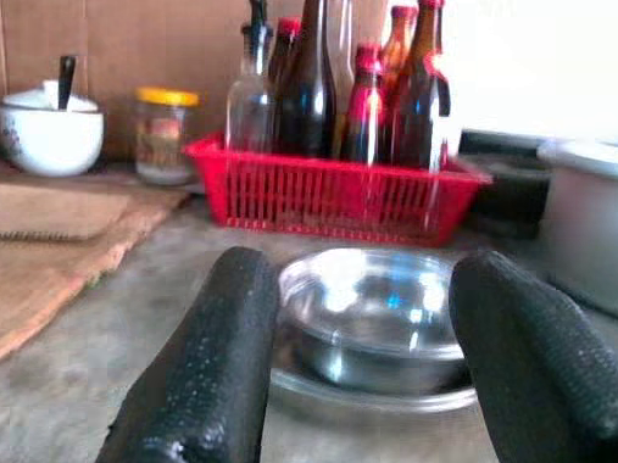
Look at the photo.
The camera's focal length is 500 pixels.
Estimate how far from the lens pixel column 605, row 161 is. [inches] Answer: roughly 14.5 inches
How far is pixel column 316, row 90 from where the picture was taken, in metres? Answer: roughly 0.521 metres
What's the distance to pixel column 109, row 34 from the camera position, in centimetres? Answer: roughly 67.3 centimetres
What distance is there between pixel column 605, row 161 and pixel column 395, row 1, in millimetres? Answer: roughly 399 millimetres
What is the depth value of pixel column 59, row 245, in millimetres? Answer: roughly 406 millimetres
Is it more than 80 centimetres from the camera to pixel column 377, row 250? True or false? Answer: false
